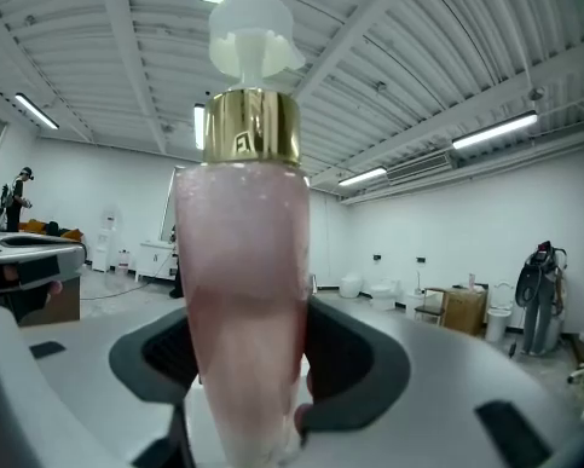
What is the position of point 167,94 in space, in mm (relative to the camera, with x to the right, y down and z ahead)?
(-1698, -1945, 1743)

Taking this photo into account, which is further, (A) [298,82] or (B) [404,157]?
(B) [404,157]

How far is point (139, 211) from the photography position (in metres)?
3.244

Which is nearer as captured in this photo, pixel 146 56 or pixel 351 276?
pixel 146 56

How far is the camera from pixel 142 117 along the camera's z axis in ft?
7.147

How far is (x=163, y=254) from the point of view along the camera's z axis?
3.089 meters

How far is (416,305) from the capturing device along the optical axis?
9.680 ft

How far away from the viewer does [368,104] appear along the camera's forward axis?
6.554 feet

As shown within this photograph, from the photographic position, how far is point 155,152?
3.201 meters

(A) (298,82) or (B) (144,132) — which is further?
(B) (144,132)

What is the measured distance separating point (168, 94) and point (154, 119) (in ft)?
2.028

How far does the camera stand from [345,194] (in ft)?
17.871

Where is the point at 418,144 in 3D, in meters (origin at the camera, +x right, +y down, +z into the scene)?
(2.230, -1.431, 2.675)

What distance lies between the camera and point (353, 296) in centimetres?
479.7

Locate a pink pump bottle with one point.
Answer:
(243, 311)

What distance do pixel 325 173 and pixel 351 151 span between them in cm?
104.5

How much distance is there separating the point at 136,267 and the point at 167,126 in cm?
308.1

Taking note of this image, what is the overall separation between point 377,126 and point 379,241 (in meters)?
3.082
